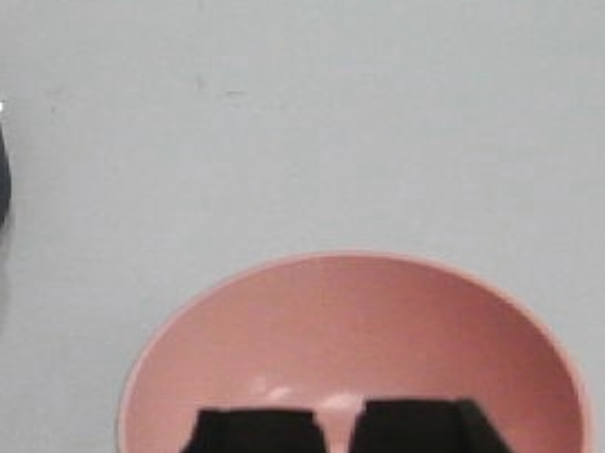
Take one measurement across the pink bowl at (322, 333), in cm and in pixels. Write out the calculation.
Physical size ≈ 13.3 cm
Opposite edges: (126, 388), (577, 376)
Apparent size = √((577 - 126)² + (388 - 376)²) = 451 px
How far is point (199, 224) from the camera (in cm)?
47.2
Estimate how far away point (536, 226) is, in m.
0.470
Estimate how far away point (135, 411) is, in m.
0.319
